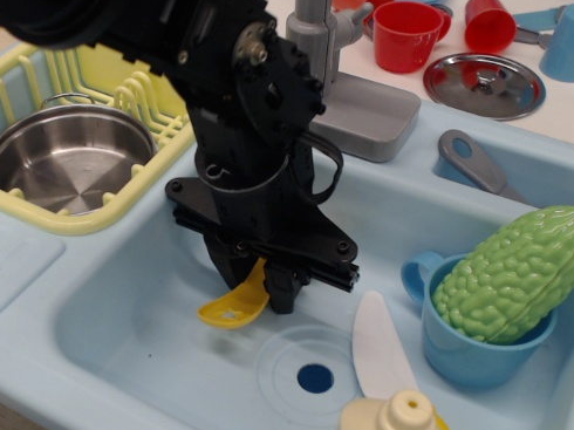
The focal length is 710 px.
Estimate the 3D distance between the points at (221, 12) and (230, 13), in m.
0.004
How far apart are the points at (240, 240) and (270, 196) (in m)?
0.03
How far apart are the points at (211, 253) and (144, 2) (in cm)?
17.8
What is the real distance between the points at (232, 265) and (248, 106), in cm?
13.4
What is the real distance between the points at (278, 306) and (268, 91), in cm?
14.6
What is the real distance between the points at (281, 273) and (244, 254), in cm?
4.5
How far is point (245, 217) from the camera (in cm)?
32.0
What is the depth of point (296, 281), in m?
0.35
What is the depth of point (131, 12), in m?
0.20
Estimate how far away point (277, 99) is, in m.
0.28
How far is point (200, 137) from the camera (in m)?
0.29
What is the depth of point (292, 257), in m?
0.34
